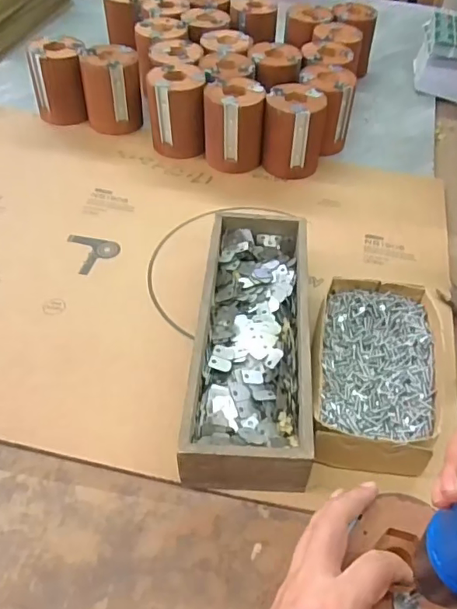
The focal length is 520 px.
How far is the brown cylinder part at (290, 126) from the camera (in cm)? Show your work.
Endpoints: (297, 83), (289, 179)
Actual size: about 13.1 cm
Apparent size = sqrt((297 - 289)^2 + (179 - 83)^2) = 96 px
Distance = focal length * actual size / apparent size = 520 * 13.1 / 96 = 71.0 cm
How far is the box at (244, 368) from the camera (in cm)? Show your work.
Endpoints: (246, 214), (244, 489)
Actual size: about 26.0 cm
Apparent size = sqrt((246 - 244)^2 + (489 - 214)^2) = 275 px
Distance = focal length * actual size / apparent size = 520 * 26.0 / 275 = 49.2 cm
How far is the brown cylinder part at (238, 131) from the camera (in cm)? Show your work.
Endpoints: (234, 77), (234, 173)
Actual size: about 13.0 cm
Apparent size = 173 - 77 = 96 px
Distance = focal length * actual size / apparent size = 520 * 13.0 / 96 = 70.4 cm
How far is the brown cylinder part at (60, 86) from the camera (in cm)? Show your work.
Endpoints: (53, 38), (57, 125)
Actual size: about 12.6 cm
Apparent size = sqrt((57 - 53)^2 + (125 - 38)^2) = 87 px
Distance = focal length * actual size / apparent size = 520 * 12.6 / 87 = 75.3 cm
